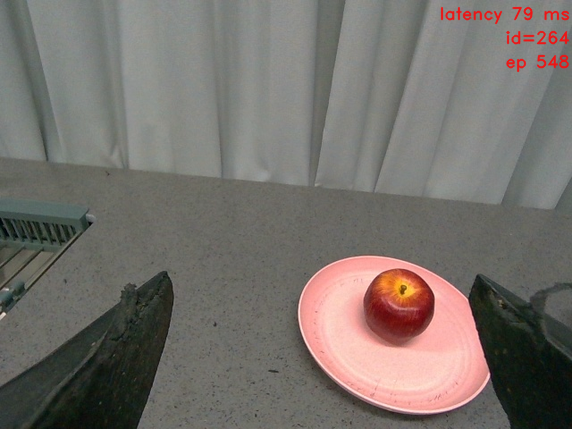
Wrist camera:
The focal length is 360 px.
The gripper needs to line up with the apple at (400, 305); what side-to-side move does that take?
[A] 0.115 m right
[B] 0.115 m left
[A]

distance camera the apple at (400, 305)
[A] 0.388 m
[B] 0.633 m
[A]

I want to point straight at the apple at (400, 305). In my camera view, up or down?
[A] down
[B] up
[A]

